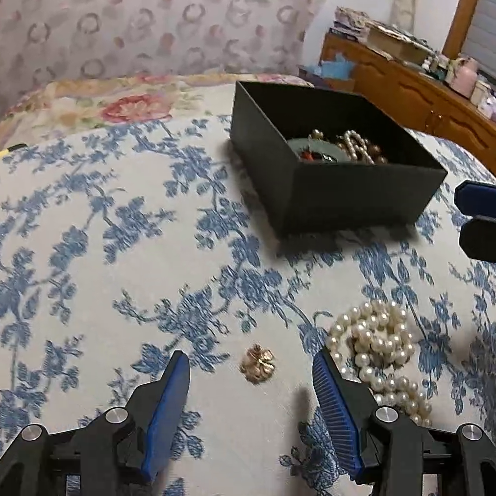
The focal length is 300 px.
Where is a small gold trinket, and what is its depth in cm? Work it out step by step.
Position in the image: (258, 363)
Edges: (249, 381), (267, 349)
Apparent span = √((267 - 249)² + (381 - 349)²) = 37 px
True span ≈ 1.8 cm
Depth = focal length · true span / apparent span = 300 · 1.8 / 37 = 14.6 cm
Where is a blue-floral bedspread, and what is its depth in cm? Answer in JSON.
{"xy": [66, 262], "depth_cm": 15.5}
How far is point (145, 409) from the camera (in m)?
0.081
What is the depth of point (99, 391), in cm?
11.9
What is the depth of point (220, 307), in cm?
15.4
